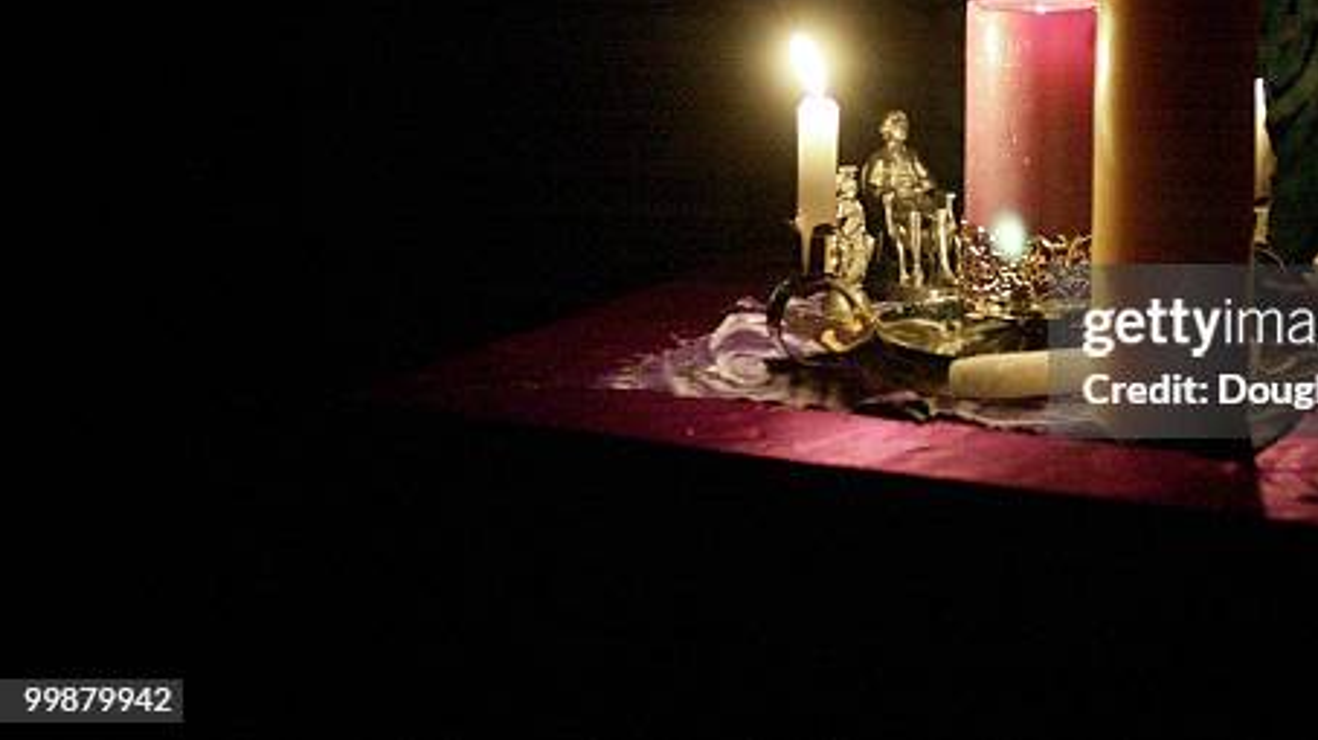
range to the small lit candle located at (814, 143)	50.6 inches
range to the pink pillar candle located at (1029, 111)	48.9 inches
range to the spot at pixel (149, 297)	56.2 inches
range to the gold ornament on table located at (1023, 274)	49.2 inches
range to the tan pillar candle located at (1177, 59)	41.7 inches
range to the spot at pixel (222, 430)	58.3 inches
